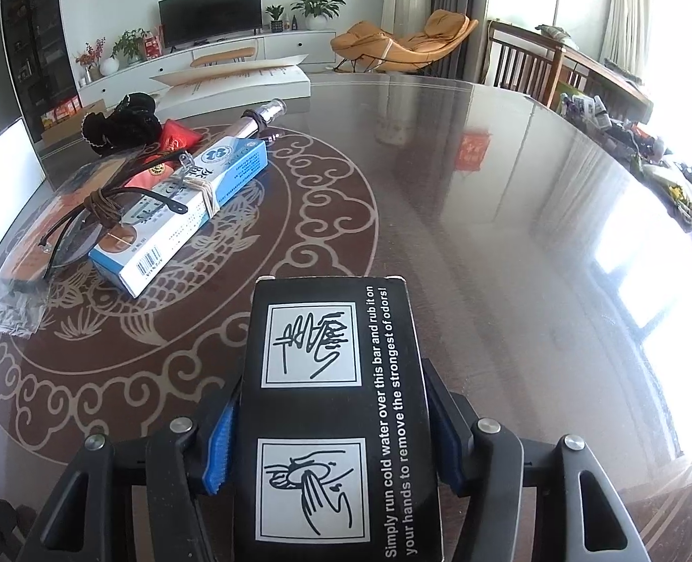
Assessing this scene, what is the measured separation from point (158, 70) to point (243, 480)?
10.167 feet

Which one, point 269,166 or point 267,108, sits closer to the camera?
point 269,166

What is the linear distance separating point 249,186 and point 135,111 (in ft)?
0.62

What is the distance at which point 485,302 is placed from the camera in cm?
15.2

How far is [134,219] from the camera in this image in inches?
5.78

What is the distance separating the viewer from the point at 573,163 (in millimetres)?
292

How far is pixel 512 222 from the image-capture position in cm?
19.7

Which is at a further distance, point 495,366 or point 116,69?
point 116,69

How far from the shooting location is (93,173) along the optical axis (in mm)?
205

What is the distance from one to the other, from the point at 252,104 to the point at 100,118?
19.1cm

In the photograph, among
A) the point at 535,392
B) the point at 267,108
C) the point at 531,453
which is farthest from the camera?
the point at 267,108

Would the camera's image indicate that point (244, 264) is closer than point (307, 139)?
Yes

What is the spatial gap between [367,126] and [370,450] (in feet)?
0.95

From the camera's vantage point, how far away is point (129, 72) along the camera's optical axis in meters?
1.78

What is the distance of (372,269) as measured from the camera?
16.2 cm

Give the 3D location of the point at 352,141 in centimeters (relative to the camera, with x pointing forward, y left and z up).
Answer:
(25.6, -0.7, 12.4)

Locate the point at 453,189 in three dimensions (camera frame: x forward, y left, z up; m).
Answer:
(0.216, -0.081, 0.068)

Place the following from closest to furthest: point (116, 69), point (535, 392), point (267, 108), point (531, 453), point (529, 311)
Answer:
point (531, 453) → point (535, 392) → point (529, 311) → point (267, 108) → point (116, 69)

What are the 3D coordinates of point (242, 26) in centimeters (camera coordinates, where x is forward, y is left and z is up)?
(197.1, 89.2, 229.9)

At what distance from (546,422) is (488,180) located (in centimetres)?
19.3

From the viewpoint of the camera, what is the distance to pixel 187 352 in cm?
12.5

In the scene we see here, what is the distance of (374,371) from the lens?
91 millimetres

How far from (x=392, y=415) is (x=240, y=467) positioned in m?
0.05
